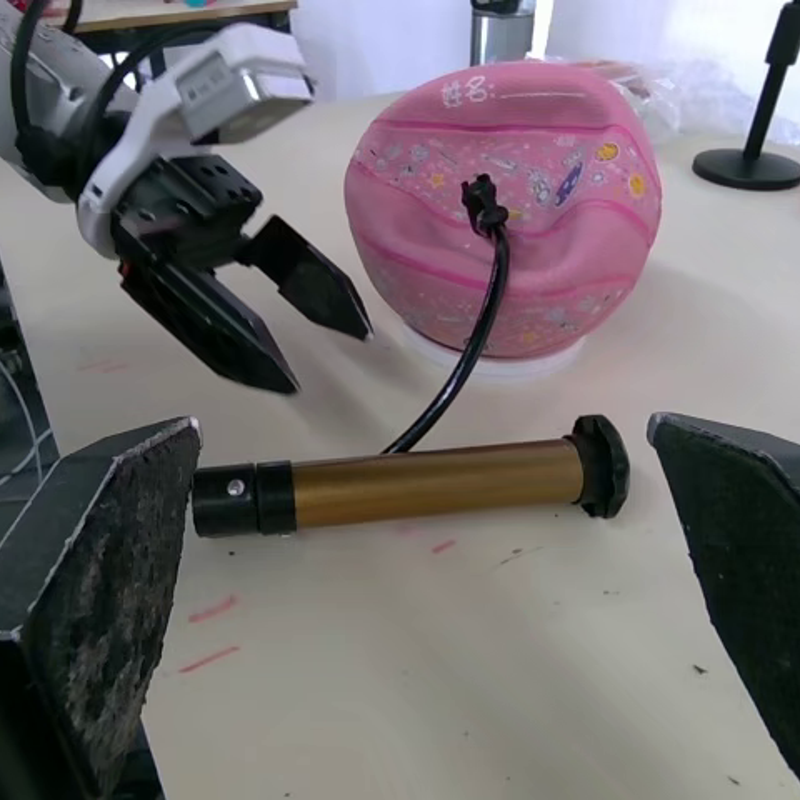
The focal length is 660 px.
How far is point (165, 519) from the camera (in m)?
0.09
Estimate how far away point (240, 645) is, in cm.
24.6
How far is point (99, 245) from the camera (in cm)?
27.0
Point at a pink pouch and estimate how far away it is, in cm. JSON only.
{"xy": [560, 145], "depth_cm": 34.7}
